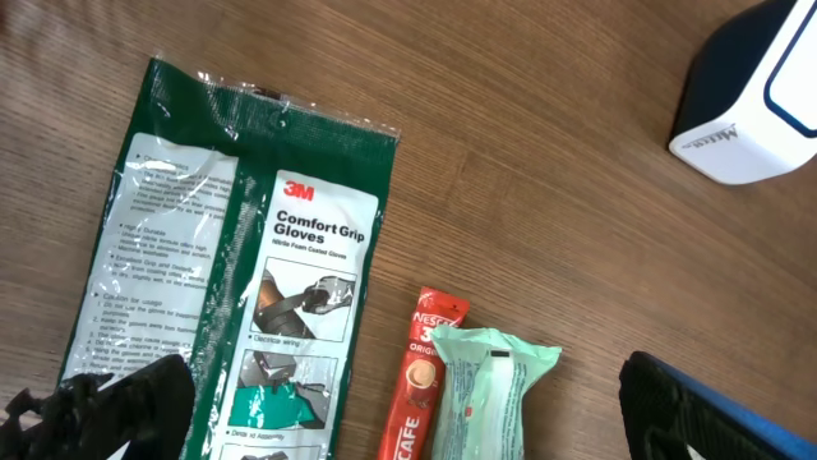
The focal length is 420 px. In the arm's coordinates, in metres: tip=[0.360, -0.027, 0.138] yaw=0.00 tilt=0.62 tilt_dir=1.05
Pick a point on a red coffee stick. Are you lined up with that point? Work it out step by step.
Red coffee stick: pixel (441, 308)
Going straight down, the gripper lands at: (322, 311)
Error right in the picture ≈ 0.072 m
Error up in the picture ≈ -0.001 m
Picture right, in the arm's axes = (cos(yaw), sin(yaw)) = (cos(0.00), sin(0.00)) = (1.000, 0.000)
Picture up, in the arm's axes = (-sin(yaw), cos(yaw)) = (0.000, 1.000)
Move = error right * picture right + error up * picture up = 0.072 * (1.000, 0.000) + (-0.001) * (0.000, 1.000) = (0.072, -0.001) m
New position = tip + move = (0.360, -0.027) + (0.072, -0.001) = (0.432, -0.028) m
Length of the move = sqrt(0.072^2 + (-0.001)^2) = 0.072 m
Lined up (within 0.02 m)? 0.072 >= 0.02, so no
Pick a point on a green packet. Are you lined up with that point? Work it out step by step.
Green packet: pixel (245, 206)
Going straight down, the gripper lands at: (322, 311)
Error right in the picture ≈ -0.041 m
Error up in the picture ≈ 0.054 m
Picture right, in the arm's axes = (cos(yaw), sin(yaw)) = (cos(0.00), sin(0.00)) = (1.000, 0.000)
Picture up, in the arm's axes = (-sin(yaw), cos(yaw)) = (0.000, 1.000)
Move = error right * picture right + error up * picture up = -0.041 * (1.000, 0.000) + 0.054 * (0.000, 1.000) = (-0.041, 0.054) m
New position = tip + move = (0.360, -0.027) + (-0.041, 0.054) = (0.319, 0.027) m
Length of the move = sqrt((-0.041)^2 + 0.054^2) = 0.068 m
Lined up (within 0.02 m)? 0.068 >= 0.02, so no
